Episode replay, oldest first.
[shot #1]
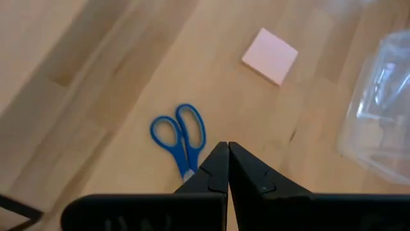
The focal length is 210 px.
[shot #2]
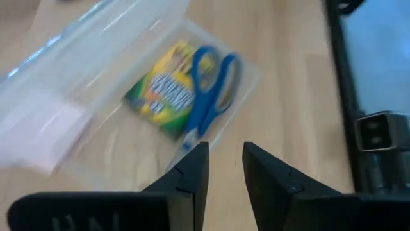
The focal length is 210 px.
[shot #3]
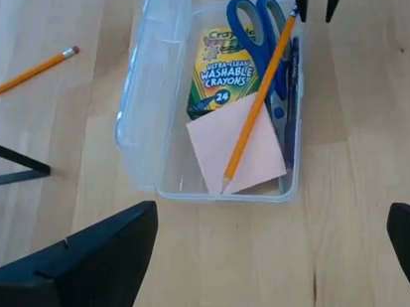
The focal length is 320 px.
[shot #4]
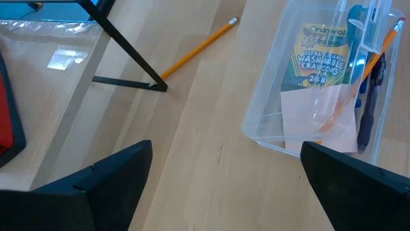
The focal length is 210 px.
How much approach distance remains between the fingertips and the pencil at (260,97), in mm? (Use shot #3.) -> 191 mm
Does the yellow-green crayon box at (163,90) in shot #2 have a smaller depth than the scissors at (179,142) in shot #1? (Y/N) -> Y
